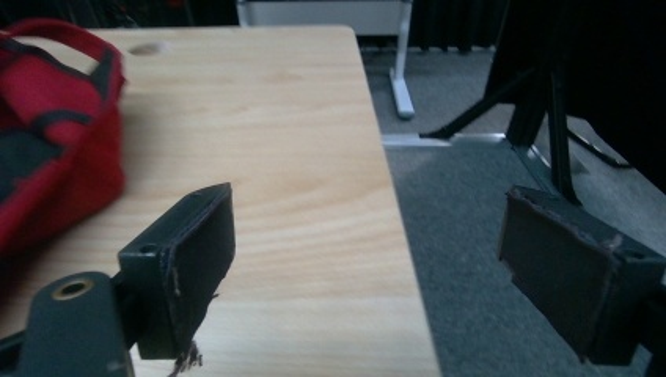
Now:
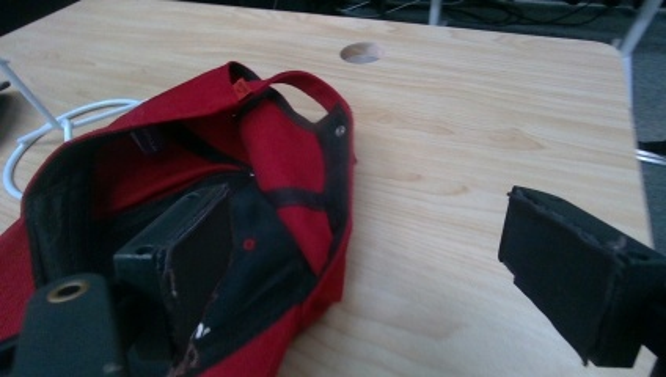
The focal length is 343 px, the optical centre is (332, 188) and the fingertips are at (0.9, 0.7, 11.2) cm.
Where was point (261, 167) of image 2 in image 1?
[21, 103]
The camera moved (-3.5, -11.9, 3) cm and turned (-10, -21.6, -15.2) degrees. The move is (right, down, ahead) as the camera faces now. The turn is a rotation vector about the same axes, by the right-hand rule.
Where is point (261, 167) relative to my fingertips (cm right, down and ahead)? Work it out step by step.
Match in image 1: (21, 103)
Lens distortion: small
Corrected for the turn = (21, 103) rotated by (10, 21.6, 15.2) degrees = (223, 8)
Parallax in y = 8 - 167 = -159 px
Pixels from centre = 8 - 188 = -180 px
Depth = (focal length · move down - pixels from centre · move ahead) / parallax = (343 · (-11.9) - (-180) · 3) / (-159) = (-4081.7 - (-540)) / (-159) = -3541.7 / (-159) = 22.3 cm
Right of the camera = (x - centre x) · depth / focal length = (261 - 332) · 22.3 / 343 = -4.6 cm
Down from the camera = (y - centre y) · depth / focal length = (167 - 188) · 22.3 / 343 = -1.4 cm
From the fingertips = (right, down, depth) - fingertips = (-4.6, -1.4, 22.3) - (0.9, 0.7, 11.2) = (-5.5, -2.1, 11.1) cm
Between the fingers? no
